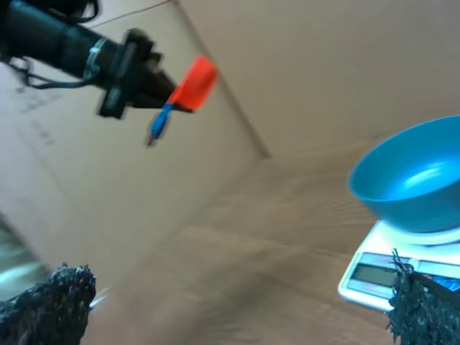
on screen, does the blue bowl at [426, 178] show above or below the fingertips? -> Above
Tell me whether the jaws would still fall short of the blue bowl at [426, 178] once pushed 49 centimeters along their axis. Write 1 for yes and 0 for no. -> 0
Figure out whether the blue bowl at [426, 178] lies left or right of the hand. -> Right
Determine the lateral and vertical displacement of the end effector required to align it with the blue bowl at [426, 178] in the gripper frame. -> 23.9 centimeters right, 11.0 centimeters down
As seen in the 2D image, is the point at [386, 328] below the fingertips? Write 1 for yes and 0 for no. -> 1
